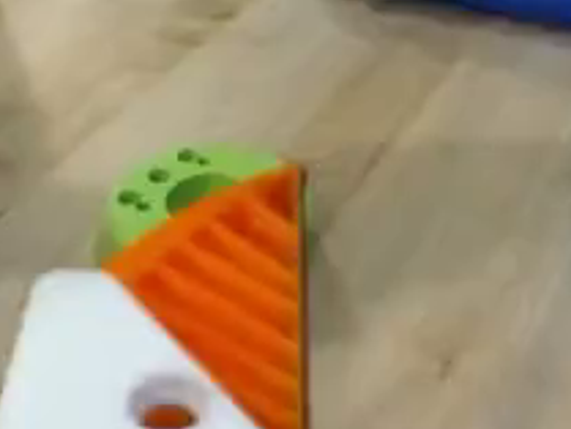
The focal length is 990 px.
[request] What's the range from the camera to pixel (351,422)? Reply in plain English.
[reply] About 36 cm from the camera.
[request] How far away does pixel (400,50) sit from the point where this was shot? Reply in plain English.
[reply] Somewhere near 56 cm.
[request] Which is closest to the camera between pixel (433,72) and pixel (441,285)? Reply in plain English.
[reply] Pretty sure it's pixel (441,285).
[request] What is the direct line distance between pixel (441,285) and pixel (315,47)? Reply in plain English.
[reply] The distance is about 20 cm.
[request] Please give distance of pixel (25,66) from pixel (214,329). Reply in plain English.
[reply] Roughly 43 cm in a straight line.
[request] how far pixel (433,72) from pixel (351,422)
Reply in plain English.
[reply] About 25 cm.
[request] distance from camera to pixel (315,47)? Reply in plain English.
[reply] The depth is 57 cm.
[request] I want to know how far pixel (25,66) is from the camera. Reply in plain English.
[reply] Maybe 55 cm.
